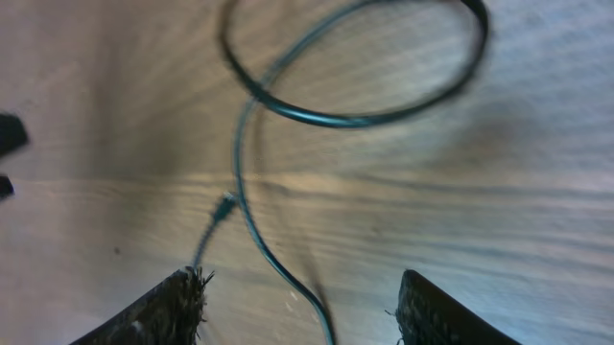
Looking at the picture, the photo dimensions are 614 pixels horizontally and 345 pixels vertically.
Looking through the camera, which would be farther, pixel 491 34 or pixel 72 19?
pixel 72 19

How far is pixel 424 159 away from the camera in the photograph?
0.16 meters

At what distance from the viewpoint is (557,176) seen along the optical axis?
132mm

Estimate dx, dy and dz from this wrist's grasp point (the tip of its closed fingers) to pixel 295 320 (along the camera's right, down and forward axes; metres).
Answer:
(-0.006, 0.069, 0.121)

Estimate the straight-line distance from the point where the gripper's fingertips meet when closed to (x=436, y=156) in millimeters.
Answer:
99

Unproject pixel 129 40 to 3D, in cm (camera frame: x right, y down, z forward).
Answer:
(-14.8, -11.0, 26.1)

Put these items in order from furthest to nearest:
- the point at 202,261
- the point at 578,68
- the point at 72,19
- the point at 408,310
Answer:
1. the point at 72,19
2. the point at 202,261
3. the point at 578,68
4. the point at 408,310

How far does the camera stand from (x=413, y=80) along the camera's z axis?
6.12 inches

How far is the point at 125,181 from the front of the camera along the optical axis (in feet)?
0.97

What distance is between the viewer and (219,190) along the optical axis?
0.23 m

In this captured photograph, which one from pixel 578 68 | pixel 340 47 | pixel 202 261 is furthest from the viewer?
pixel 202 261

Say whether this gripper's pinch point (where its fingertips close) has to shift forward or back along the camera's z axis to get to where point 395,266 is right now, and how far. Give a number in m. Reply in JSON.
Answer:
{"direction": "forward", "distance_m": 0.079}

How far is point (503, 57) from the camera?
5.34 inches

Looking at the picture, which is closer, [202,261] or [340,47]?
[340,47]

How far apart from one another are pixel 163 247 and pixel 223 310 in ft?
0.26

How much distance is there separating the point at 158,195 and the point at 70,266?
221 mm

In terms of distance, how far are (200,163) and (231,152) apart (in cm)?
3.3

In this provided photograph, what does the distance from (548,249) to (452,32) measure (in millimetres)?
108

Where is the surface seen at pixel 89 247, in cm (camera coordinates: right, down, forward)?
(-24.4, 8.8, 35.0)

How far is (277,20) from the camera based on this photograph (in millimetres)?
189

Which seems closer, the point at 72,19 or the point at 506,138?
the point at 506,138

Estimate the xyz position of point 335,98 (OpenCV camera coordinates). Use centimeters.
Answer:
(1.8, -4.1, 17.8)

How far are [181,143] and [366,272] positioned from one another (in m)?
0.17

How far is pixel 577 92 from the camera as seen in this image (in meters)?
0.12

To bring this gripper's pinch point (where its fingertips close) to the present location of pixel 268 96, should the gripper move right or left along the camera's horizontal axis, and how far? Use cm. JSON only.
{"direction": "left", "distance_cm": 2.3}

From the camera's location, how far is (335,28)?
0.17m

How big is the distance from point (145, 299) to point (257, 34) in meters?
0.17
